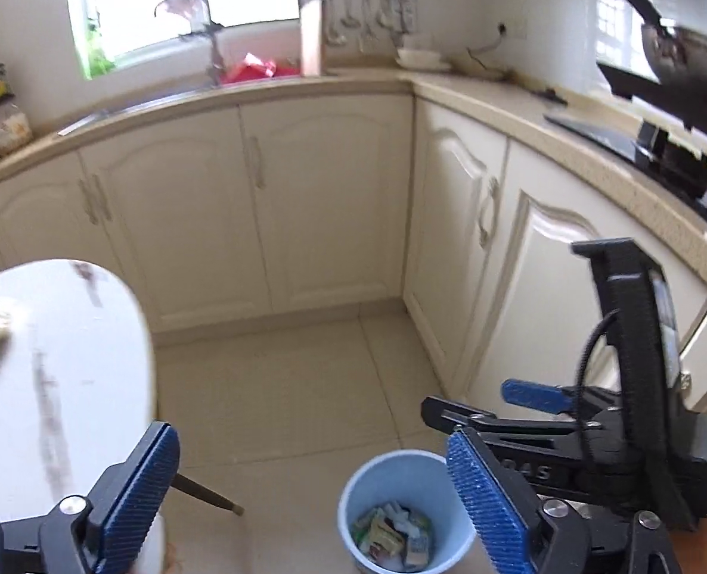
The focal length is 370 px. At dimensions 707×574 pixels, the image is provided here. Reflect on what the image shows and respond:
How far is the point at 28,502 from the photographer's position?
0.14 meters

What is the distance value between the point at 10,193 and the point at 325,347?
3.583 ft

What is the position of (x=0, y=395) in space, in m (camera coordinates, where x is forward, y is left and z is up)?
(0.207, 0.299, -0.083)

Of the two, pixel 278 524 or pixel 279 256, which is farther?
pixel 279 256

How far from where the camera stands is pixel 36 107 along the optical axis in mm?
965

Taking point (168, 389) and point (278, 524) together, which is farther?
point (168, 389)

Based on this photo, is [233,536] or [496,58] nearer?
[233,536]

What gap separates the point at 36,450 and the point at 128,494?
206 mm

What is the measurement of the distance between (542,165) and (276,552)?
2.927 feet

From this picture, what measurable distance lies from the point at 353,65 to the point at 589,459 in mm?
1390

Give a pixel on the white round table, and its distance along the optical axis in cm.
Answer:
(83, 365), 23.9 cm

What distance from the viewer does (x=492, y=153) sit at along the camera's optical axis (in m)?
0.58

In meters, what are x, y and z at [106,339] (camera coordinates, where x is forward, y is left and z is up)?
(0.261, 0.202, -0.039)

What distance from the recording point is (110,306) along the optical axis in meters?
0.30

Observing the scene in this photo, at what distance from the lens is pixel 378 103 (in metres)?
0.85

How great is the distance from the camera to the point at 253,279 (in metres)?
1.08

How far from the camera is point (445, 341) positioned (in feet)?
3.08

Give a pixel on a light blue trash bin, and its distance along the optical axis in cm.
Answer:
(369, 494), 66.4 cm

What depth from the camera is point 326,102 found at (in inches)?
32.46
